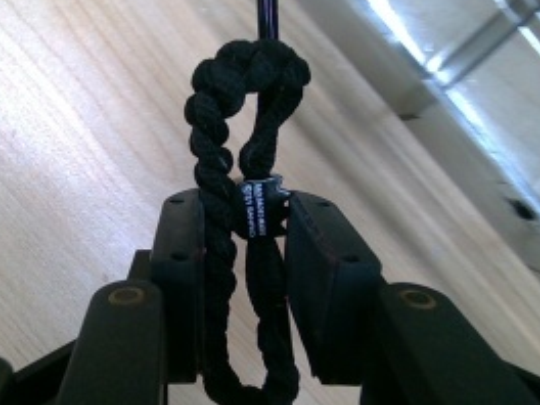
How far does the camera sit from the spot at pixel (80, 70)? Report lengths in mm. No need to be exact.
Answer: 134
What is the depth value of the spot at pixel (305, 260)? Report lengths in mm. No need to be exact.
Answer: 88
Now find how far the spot at pixel (80, 70) is from the spot at pixel (313, 99). Report lengths in mm. No need to be exact.
Answer: 74
